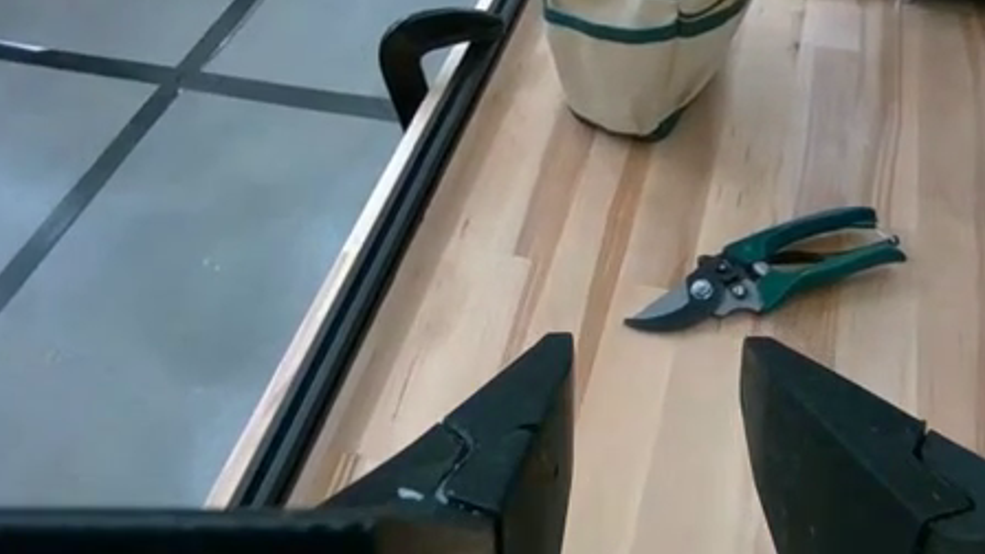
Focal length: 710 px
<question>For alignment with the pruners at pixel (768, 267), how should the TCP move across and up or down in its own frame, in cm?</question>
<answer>9.5 cm right, 9.7 cm down</answer>
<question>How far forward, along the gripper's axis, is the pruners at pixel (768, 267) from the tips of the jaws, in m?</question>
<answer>0.307 m</answer>
